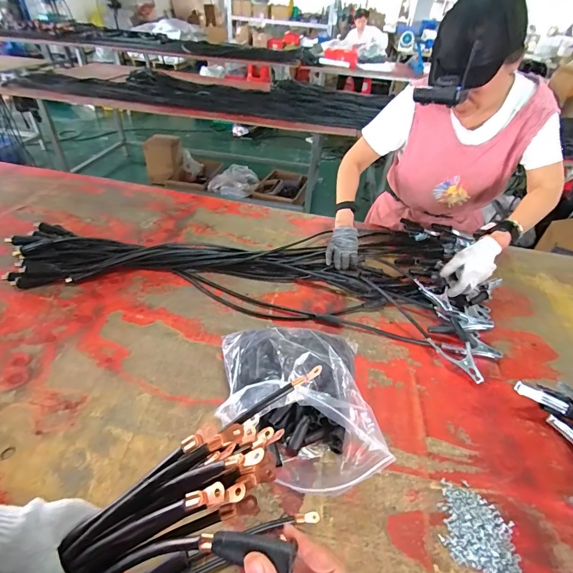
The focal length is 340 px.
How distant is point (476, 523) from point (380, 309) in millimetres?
471

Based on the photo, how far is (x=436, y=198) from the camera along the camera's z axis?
3.299 ft

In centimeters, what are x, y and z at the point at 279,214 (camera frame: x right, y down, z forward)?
(-2.7, -26.5, 123.7)

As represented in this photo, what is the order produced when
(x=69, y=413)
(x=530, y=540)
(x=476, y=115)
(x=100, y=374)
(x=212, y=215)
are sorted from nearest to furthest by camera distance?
(x=530, y=540) < (x=69, y=413) < (x=100, y=374) < (x=476, y=115) < (x=212, y=215)

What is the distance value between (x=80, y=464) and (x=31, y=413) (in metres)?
0.152

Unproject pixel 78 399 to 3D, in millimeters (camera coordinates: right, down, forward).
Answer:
(-399, 217, 648)

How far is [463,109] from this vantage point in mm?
786

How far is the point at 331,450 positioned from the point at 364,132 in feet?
2.799

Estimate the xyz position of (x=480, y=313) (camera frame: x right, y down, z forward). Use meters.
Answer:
(0.503, 0.069, 0.874)

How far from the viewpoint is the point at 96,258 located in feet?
3.074

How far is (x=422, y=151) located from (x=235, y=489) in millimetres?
970

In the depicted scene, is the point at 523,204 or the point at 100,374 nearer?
the point at 100,374

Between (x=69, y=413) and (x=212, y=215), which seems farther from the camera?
(x=212, y=215)

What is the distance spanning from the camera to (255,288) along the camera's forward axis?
926 mm

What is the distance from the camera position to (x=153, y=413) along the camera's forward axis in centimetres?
63.4

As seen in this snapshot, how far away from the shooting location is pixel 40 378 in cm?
67.6

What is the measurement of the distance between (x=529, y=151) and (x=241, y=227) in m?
0.832

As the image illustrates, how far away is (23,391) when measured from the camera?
0.651 metres

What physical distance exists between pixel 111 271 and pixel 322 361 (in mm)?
666

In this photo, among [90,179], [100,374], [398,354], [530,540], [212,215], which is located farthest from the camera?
[90,179]

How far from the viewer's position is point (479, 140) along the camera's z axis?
2.889 feet

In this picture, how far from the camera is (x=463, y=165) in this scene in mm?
930

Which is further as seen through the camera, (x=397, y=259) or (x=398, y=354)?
(x=397, y=259)
